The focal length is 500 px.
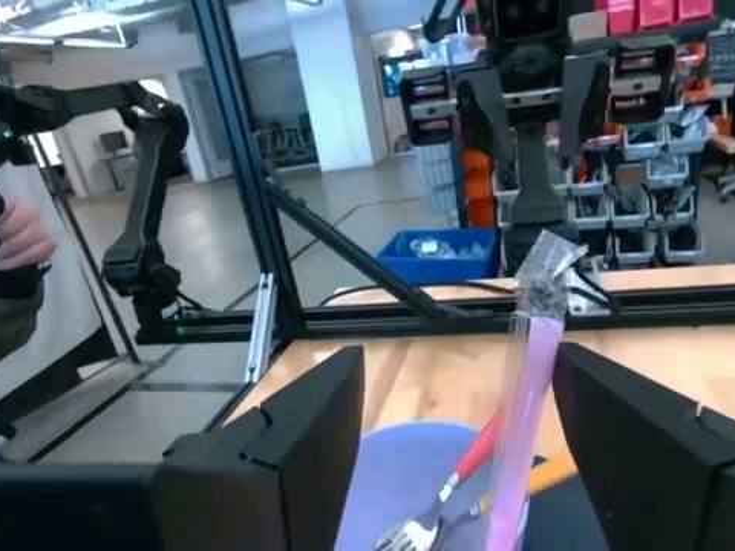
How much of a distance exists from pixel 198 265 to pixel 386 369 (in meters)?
3.337

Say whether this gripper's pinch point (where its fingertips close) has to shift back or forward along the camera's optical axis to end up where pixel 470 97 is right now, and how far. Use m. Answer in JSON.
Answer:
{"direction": "forward", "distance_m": 0.226}

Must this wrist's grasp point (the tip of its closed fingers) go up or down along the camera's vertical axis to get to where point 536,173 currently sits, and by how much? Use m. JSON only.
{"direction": "up", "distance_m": 0.144}

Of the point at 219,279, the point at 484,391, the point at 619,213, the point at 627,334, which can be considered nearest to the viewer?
the point at 484,391

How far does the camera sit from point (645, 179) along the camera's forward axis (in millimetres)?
1929

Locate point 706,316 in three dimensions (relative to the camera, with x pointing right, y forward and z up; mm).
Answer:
(404, 556, -48)

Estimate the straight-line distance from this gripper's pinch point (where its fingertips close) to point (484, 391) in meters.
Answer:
0.449

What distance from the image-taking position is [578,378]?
0.090 metres

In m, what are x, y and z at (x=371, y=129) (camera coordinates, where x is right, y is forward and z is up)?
(0.051, 5.336, 1.563)

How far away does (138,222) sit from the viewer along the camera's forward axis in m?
0.794

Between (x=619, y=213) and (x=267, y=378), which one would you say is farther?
(x=619, y=213)

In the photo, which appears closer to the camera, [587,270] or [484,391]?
[484,391]

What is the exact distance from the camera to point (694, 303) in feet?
1.881

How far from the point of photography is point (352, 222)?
3892 mm

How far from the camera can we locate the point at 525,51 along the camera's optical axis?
13.15 inches

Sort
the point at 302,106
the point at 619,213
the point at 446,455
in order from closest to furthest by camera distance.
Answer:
the point at 446,455
the point at 619,213
the point at 302,106

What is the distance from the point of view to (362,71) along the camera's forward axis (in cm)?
519.5

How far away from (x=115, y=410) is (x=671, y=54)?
251.5cm

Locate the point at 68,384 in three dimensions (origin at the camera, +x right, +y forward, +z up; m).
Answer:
(-1.425, 2.485, -0.524)

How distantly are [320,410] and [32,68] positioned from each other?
6174 millimetres

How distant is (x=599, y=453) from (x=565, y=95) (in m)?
0.285

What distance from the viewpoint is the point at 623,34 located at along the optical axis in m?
1.771

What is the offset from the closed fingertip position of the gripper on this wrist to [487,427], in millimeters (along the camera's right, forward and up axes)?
(65, 235, -88)

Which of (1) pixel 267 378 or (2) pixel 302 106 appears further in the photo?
(2) pixel 302 106

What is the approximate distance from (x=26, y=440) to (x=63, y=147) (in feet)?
11.194

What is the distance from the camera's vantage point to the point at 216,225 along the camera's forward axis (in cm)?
466.2

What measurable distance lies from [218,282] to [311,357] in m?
2.770
